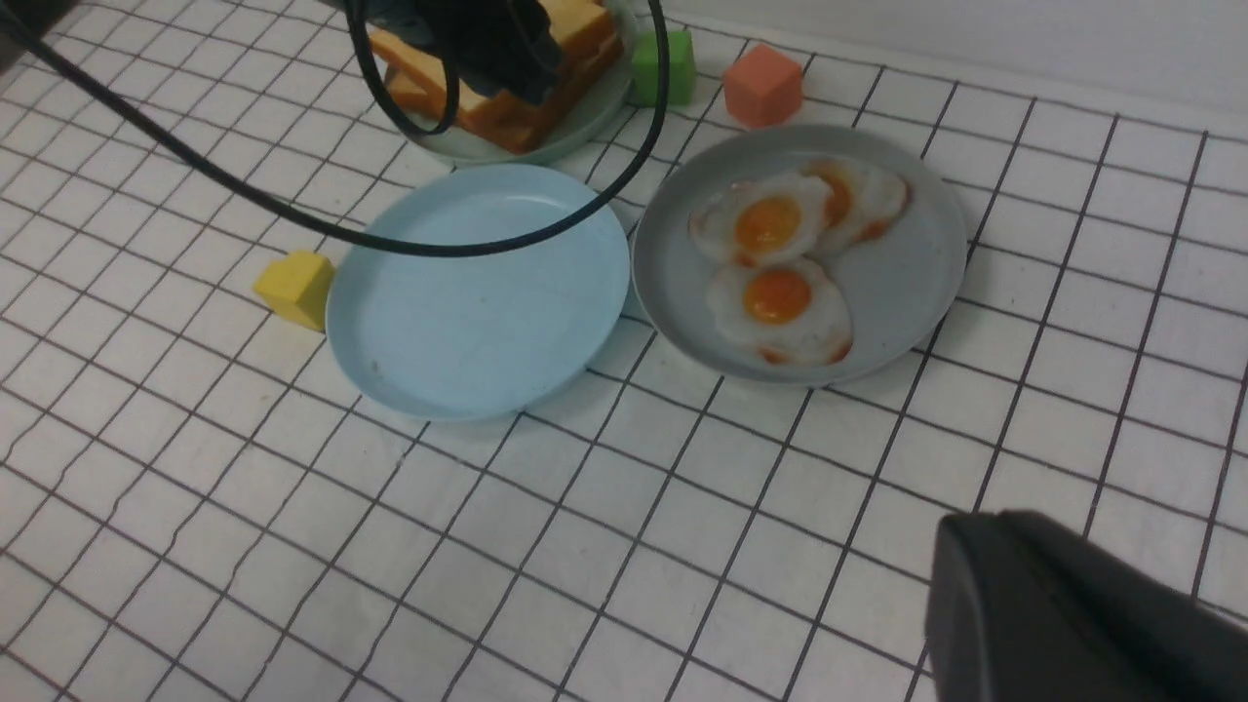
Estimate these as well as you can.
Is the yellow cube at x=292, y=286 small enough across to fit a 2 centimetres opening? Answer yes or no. No
